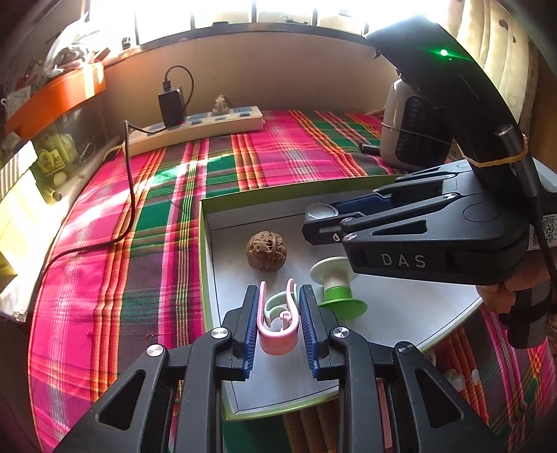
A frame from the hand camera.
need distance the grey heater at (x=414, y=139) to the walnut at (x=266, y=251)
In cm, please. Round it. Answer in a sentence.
Taking depth into account, the grey heater and the walnut are 25 centimetres apart.
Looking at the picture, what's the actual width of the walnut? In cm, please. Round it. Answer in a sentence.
The walnut is roughly 3 centimetres across.
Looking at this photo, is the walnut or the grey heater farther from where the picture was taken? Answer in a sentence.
Looking at the walnut and the grey heater, the one further back is the grey heater.
